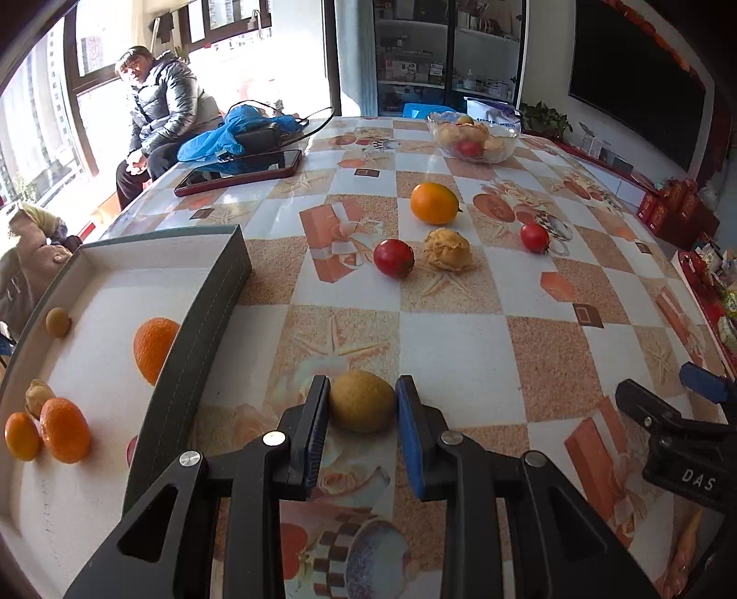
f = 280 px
The red fruit at (x=392, y=256) measures 2.5 cm across.
The distance from the red fruit at (x=392, y=256) to the blue cloth at (x=244, y=117) is 33.7 cm.
